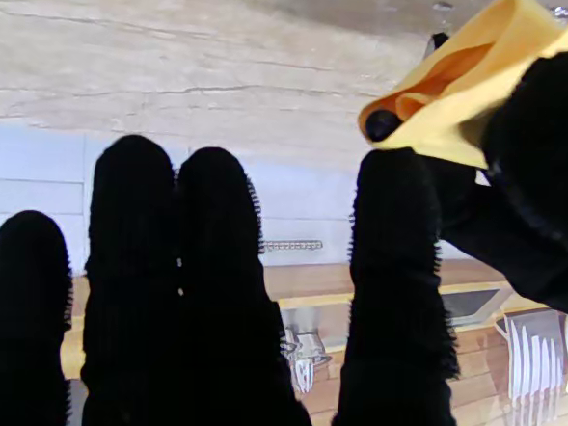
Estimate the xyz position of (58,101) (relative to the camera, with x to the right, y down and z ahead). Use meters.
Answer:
(-0.142, -0.070, 0.317)

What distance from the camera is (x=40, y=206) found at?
1.330 ft

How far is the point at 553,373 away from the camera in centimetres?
77.5

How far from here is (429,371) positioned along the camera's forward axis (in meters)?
0.108

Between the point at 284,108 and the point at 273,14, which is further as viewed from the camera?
the point at 284,108

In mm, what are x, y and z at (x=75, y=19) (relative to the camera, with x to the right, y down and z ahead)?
(-85, -79, 205)

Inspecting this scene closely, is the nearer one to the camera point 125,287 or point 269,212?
point 125,287

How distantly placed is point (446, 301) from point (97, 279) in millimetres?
639

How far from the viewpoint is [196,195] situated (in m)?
0.107

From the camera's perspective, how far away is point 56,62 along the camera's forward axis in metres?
0.250

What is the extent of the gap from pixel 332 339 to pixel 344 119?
26.9 centimetres

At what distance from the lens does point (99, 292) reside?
10.0 centimetres

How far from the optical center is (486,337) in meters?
0.703

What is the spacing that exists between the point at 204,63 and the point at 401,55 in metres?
0.095

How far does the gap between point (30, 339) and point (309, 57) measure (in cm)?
19.1

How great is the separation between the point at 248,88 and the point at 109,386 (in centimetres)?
22.9

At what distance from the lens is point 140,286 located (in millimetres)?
99

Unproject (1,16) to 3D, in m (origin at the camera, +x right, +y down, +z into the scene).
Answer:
(-0.114, -0.079, 0.201)

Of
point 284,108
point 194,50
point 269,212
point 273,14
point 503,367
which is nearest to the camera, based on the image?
point 273,14

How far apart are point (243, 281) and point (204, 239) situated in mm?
11

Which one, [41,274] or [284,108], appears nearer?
[41,274]

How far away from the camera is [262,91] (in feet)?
0.991

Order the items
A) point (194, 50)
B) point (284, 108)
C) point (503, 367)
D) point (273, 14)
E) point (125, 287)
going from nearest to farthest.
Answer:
point (125, 287) < point (273, 14) < point (194, 50) < point (284, 108) < point (503, 367)
